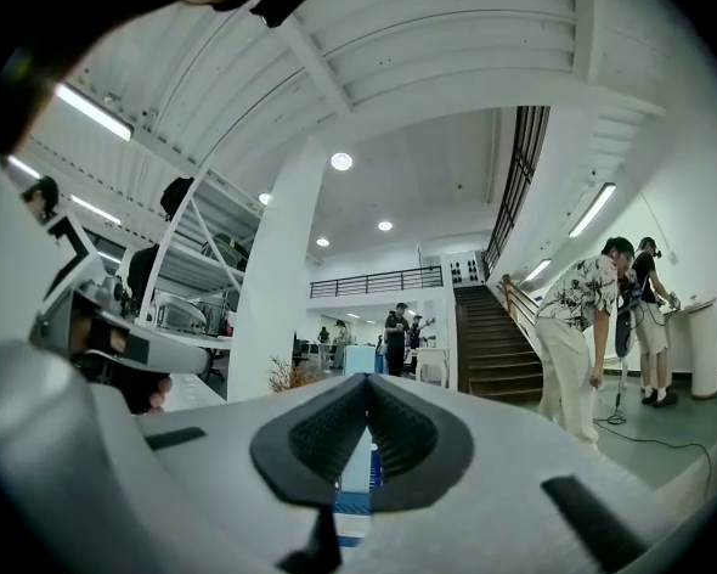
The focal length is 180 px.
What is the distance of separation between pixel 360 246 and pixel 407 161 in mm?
4438

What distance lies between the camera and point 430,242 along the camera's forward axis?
24.025ft

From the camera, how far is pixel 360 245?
8.561 metres

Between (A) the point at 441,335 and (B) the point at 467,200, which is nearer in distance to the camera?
(A) the point at 441,335

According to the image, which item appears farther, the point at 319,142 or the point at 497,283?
the point at 497,283

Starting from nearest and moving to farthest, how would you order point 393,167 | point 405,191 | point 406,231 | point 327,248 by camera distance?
point 393,167, point 405,191, point 406,231, point 327,248

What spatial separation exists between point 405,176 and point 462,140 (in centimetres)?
214.7

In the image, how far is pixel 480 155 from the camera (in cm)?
429.5

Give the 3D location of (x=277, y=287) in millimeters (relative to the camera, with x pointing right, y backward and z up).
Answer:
(-431, -936, -4)

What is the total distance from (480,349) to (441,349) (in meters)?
1.057

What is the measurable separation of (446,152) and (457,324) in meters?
5.362

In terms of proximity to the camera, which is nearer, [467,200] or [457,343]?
[457,343]

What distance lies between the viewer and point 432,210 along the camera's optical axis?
6.885 metres

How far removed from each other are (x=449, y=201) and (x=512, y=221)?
3.761 meters

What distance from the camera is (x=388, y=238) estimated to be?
8.018 metres

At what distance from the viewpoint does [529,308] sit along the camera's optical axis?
2497 millimetres

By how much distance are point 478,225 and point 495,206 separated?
1278mm

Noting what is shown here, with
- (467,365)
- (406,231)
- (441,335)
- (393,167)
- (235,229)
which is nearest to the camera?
(235,229)

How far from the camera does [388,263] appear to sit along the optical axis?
7.782 meters

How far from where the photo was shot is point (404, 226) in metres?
7.377

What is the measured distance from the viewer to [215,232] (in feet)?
4.326

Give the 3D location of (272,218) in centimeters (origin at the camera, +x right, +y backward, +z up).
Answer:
(-52.1, -101.7, 41.3)

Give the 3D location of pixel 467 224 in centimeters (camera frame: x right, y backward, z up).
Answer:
(417.9, -617.0, 241.8)
